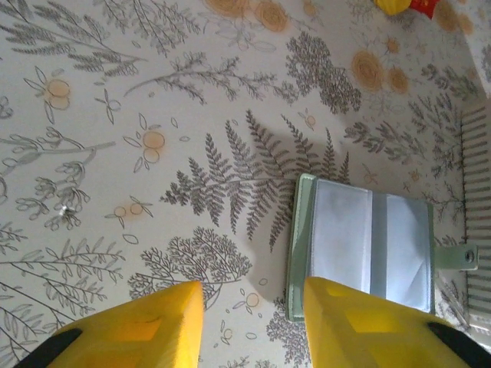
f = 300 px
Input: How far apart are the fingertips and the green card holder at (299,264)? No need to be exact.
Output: approx 12 centimeters
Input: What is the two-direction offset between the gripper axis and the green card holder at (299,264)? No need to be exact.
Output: right: 3 centimeters, down: 7 centimeters
